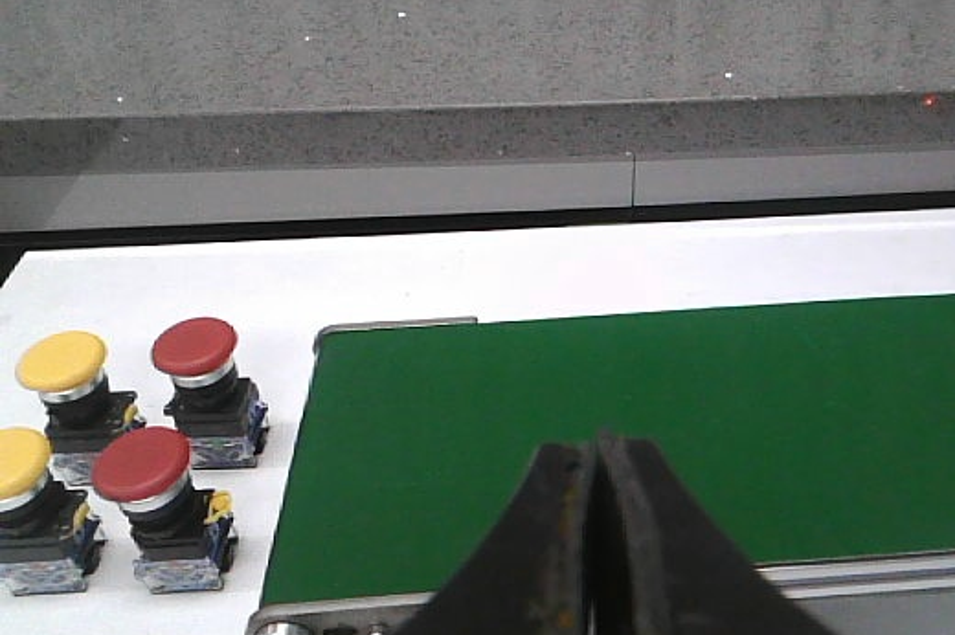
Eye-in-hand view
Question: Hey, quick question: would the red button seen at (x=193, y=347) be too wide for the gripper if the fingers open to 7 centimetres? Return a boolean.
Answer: False

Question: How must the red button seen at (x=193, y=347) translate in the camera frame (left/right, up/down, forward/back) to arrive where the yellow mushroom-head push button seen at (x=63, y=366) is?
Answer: 5.4 centimetres to the left, 0.8 centimetres down, 1.0 centimetres back

